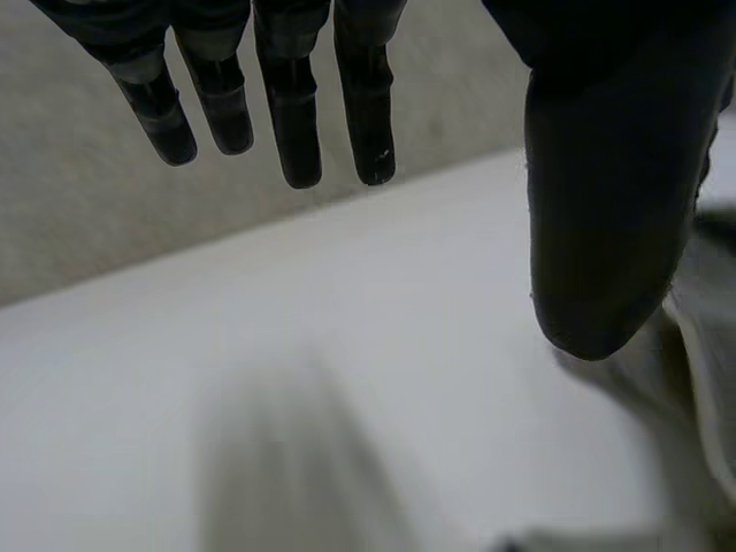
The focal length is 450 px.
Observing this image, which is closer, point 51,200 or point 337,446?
point 337,446

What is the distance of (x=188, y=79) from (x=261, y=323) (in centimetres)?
38.3

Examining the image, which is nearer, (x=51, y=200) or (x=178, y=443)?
(x=178, y=443)

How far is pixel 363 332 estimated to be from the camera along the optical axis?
0.358m

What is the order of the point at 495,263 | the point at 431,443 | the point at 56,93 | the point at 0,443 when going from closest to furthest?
1. the point at 431,443
2. the point at 0,443
3. the point at 495,263
4. the point at 56,93

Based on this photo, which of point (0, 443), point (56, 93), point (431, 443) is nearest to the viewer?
point (431, 443)

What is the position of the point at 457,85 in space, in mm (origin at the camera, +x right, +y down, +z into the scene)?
(143, -315, 729)

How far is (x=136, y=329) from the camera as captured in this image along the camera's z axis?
0.440 meters

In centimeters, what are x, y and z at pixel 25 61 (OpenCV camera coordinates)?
(-40.1, -25.5, 52.3)

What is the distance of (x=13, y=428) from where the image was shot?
33.2 cm

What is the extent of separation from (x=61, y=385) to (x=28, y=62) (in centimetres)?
40.2

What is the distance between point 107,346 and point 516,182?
1.796 ft

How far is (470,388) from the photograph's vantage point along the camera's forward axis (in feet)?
0.911

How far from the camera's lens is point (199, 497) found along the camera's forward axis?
9.63 inches

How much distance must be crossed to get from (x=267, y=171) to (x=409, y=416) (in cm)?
50.0

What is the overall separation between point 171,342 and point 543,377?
0.308m

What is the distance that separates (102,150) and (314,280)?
35.5 centimetres

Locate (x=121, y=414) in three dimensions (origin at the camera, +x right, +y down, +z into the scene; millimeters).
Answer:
(-176, 96, 318)

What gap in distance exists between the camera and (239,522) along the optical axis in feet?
0.744

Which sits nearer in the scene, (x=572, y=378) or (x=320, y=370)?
(x=572, y=378)

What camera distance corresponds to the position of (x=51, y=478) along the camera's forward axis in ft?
0.905

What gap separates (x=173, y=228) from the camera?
0.646 metres

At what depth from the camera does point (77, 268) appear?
619 millimetres
